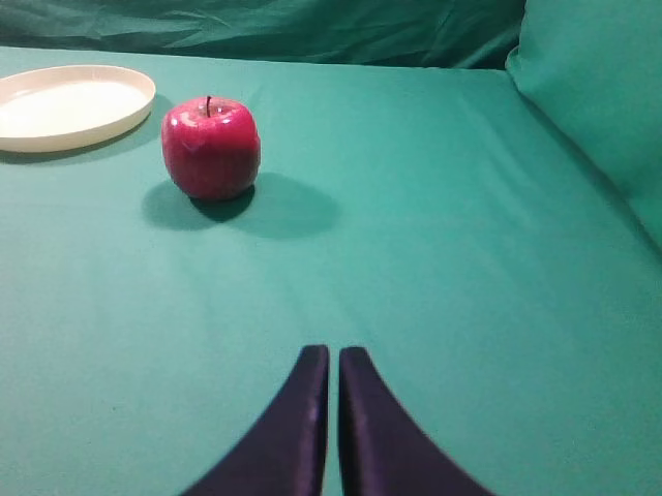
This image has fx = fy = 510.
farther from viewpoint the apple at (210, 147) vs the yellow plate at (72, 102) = the yellow plate
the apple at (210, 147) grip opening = 7.2 cm
